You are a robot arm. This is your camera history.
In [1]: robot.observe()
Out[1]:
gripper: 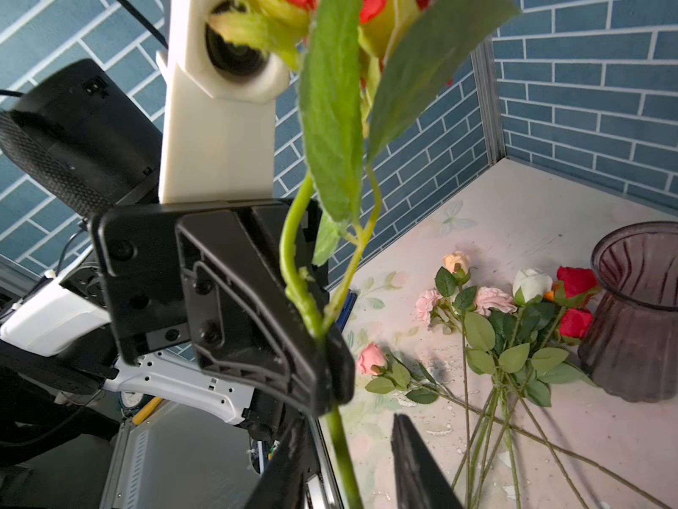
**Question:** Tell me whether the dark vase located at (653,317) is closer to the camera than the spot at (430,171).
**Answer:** Yes

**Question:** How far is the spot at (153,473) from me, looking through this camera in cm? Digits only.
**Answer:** 66.7

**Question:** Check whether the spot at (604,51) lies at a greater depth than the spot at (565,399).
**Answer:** Yes

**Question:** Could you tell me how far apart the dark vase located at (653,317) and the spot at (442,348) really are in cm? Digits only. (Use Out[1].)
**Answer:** 30.1

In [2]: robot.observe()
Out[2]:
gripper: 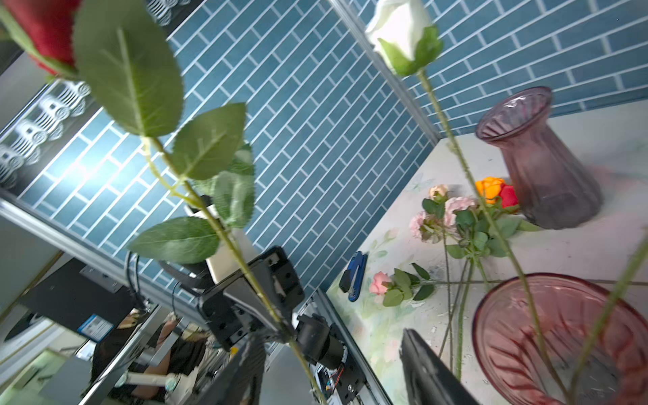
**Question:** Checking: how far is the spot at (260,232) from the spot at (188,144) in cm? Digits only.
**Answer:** 68.8

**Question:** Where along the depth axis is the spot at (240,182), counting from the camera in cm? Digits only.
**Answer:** 14.5

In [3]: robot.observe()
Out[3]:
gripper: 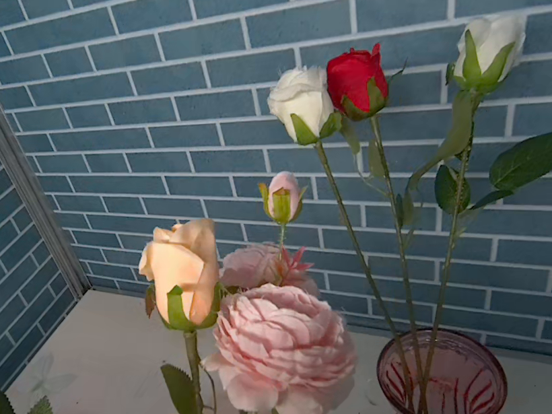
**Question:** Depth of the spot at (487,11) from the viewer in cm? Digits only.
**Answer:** 48.9

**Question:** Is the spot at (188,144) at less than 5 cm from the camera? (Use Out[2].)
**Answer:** No

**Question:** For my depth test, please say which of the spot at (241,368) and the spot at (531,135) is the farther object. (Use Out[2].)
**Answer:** spot at (531,135)

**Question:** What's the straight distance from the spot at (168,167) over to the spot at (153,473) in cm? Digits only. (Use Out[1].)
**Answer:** 84.2

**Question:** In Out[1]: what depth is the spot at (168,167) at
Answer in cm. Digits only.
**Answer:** 11.6

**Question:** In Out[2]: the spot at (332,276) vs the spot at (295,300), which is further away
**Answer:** spot at (332,276)

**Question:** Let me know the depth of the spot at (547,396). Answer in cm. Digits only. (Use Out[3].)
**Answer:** 62.8

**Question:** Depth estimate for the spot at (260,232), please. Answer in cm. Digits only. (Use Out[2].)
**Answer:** 77.9

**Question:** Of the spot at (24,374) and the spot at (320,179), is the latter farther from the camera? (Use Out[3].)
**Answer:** No

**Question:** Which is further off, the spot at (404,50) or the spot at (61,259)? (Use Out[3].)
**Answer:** spot at (61,259)

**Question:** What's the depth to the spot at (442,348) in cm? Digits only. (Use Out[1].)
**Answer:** 52.1

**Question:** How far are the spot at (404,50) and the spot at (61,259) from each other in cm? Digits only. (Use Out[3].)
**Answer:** 75.5

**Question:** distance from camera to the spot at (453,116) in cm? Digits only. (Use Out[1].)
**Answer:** 72.0

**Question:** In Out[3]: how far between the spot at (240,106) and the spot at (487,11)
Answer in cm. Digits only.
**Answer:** 28.3

